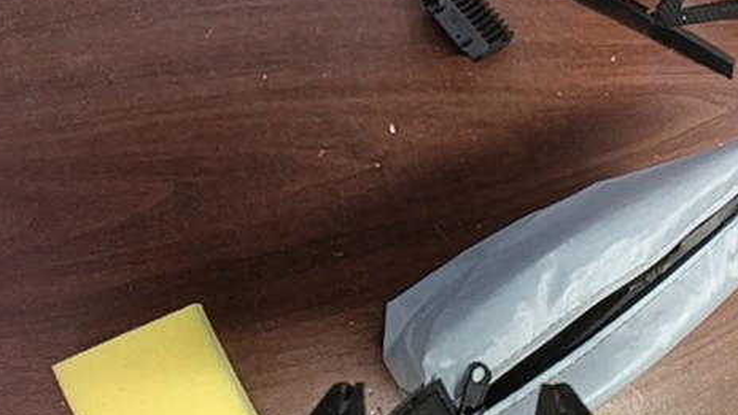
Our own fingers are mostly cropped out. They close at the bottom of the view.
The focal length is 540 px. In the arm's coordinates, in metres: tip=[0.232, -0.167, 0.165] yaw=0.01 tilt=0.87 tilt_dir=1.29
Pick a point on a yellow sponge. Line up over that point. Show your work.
Yellow sponge: pixel (163, 409)
Spot straight below the gripper: (345, 368)
Offset right in the picture ≈ -0.078 m
Offset up in the picture ≈ -0.023 m
Picture right, in the arm's axes = (cos(yaw), sin(yaw)) = (cos(0.01), sin(0.01)) = (1.000, 0.010)
Picture up, in the arm's axes = (-sin(yaw), cos(yaw)) = (-0.010, 1.000)
Move = offset right × picture right + offset up × picture up = -0.078 × (1.000, 0.010) + (-0.023) × (-0.010, 1.000) = (-0.078, -0.024) m
Target = tip + move = (0.232, -0.167) + (-0.078, -0.024) = (0.154, -0.191) m
Distance to move = √((-0.078)² + (-0.024)²) = 0.082 m
Lined up already (within 0.02 m)? 0.082 ≥ 0.02, so no
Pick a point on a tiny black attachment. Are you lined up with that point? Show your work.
Tiny black attachment: pixel (455, 5)
Spot straight below the gripper: (345, 368)
Offset right in the picture ≈ 0.050 m
Offset up in the picture ≈ 0.201 m
Picture right, in the arm's axes = (cos(yaw), sin(yaw)) = (cos(0.01), sin(0.01)) = (1.000, 0.010)
Picture up, in the arm's axes = (-sin(yaw), cos(yaw)) = (-0.010, 1.000)
Move = offset right × picture right + offset up × picture up = 0.050 × (1.000, 0.010) + 0.201 × (-0.010, 1.000) = (0.048, 0.202) m
Target = tip + move = (0.232, -0.167) + (0.048, 0.202) = (0.280, 0.035) m
Distance to move = √(0.048² + 0.202²) = 0.208 m
Lined up (within 0.02 m)? 0.208 ≥ 0.02, so no
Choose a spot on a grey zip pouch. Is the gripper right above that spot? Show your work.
Grey zip pouch: pixel (586, 290)
Spot straight below the gripper: (345, 368)
Offset right in the picture ≈ 0.068 m
Offset up in the picture ≈ 0.029 m
Picture right, in the arm's axes = (cos(yaw), sin(yaw)) = (cos(0.01), sin(0.01)) = (1.000, 0.010)
Picture up, in the arm's axes = (-sin(yaw), cos(yaw)) = (-0.010, 1.000)
Move = offset right × picture right + offset up × picture up = 0.068 × (1.000, 0.010) + 0.029 × (-0.010, 1.000) = (0.068, 0.030) m
Target = tip + move = (0.232, -0.167) + (0.068, 0.030) = (0.300, -0.137) m
Distance to move = √(0.068² + 0.030²) = 0.074 m
Lined up (within 0.02 m)? 0.074 ≥ 0.02, so no
